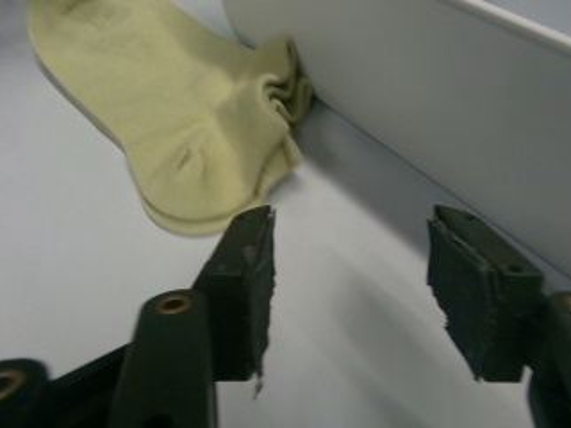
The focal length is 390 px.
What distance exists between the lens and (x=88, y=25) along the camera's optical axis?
0.780 feet

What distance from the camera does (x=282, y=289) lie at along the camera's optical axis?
14.1cm

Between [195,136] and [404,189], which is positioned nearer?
[404,189]

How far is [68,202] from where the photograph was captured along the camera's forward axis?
0.578 ft

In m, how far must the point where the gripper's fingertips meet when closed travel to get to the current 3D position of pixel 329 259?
0.036

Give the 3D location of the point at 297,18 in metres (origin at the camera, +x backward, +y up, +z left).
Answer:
(-0.153, 0.078, -0.005)

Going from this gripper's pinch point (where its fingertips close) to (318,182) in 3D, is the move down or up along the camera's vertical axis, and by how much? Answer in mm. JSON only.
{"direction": "up", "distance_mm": 20}

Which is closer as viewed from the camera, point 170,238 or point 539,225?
point 539,225

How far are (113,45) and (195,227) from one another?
14.4 centimetres

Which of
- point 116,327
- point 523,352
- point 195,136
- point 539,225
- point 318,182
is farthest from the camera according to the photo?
point 195,136

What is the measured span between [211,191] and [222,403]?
84mm

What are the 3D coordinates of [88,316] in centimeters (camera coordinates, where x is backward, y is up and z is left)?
(-14.6, -3.7, 7.1)

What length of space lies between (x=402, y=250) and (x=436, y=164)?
0.035m

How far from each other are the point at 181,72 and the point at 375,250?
14.7cm

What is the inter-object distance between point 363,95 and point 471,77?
2.17 inches

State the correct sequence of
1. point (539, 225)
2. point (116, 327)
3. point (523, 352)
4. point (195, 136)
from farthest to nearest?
point (195, 136) > point (116, 327) > point (539, 225) > point (523, 352)

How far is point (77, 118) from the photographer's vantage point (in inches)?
8.05

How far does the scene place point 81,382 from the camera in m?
0.063

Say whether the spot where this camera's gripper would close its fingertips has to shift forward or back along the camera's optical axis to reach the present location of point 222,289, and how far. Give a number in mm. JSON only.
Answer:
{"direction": "back", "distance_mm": 40}

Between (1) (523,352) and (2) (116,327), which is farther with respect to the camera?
(2) (116,327)

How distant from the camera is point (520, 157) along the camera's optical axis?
10.7 centimetres

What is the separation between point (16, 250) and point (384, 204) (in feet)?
0.491

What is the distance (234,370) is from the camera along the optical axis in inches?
2.92

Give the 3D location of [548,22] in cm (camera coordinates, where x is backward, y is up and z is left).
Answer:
(-14.6, 7.7, -10.6)

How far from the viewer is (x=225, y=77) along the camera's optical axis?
20.6cm

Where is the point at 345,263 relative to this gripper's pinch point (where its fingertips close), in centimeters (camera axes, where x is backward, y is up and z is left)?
(-3.2, -1.2, -0.4)

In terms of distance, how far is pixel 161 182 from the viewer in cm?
17.4
